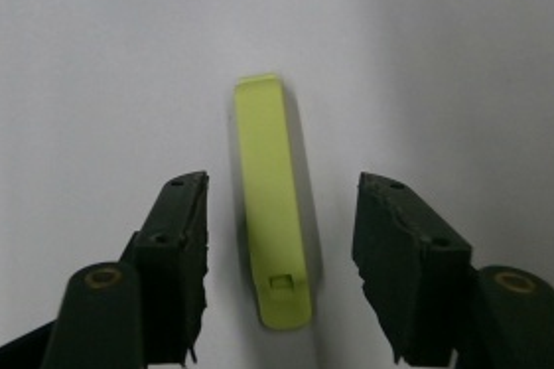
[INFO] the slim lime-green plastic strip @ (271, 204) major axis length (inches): 2.7
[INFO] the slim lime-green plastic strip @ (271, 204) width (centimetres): 1.4
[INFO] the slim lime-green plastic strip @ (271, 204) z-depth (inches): 4.3
